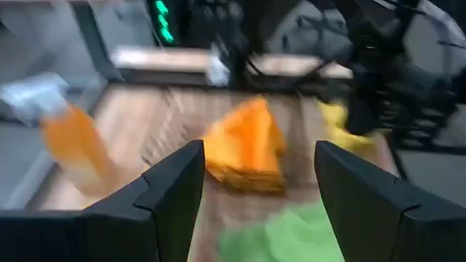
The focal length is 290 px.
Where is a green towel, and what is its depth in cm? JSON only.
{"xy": [292, 238], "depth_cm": 41.6}
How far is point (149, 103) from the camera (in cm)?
78.5
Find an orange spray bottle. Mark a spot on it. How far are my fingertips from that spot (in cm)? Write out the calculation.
Where the fingertips would meet: at (263, 155), depth ≈ 11.0 cm
Orange spray bottle: at (34, 95), depth ≈ 42.7 cm
Ahead = object depth − fingertip depth = 42.7 − 11.0 = 31.7 cm
Right of the fingertips ≈ -31.7 cm
Down from the fingertips ≈ -3.4 cm
Total distance = √(ahead² + right² + down²) = √(31.7² + (-31.7)² + (-3.4)²) = 45.0 cm
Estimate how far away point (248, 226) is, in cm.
52.6
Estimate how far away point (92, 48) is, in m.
1.824
